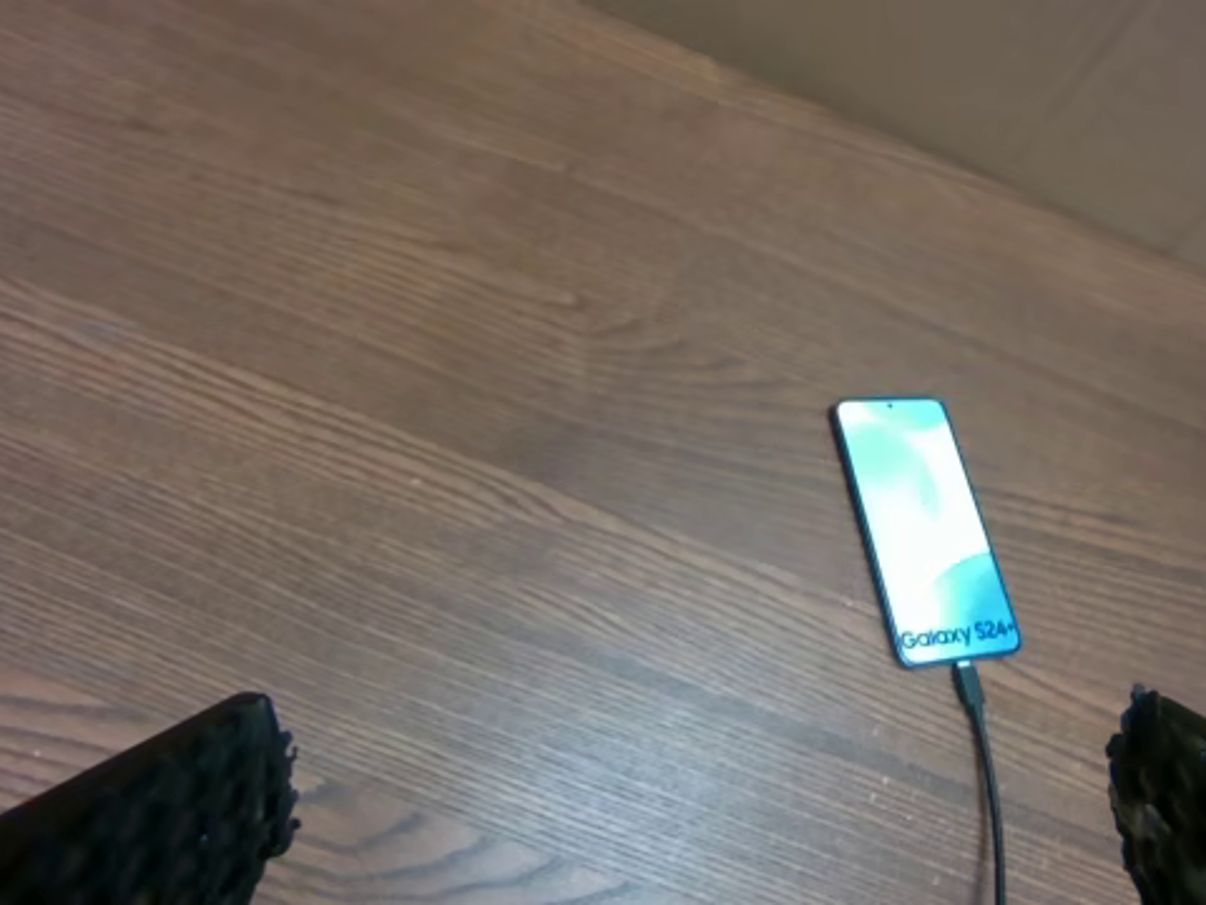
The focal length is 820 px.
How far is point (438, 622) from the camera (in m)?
0.38
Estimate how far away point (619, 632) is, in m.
0.40
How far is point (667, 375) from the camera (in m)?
0.47
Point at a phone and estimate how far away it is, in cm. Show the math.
Pixel: (938, 574)
Endpoints: (887, 401), (963, 659)
Size in the image = √((963 - 887)² + (659 - 401)²) = 269 px
True size ≈ 15.3 cm
Distance from the camera = focal length · true size / size in the image = 820 · 15.3 / 269 = 46.6 cm
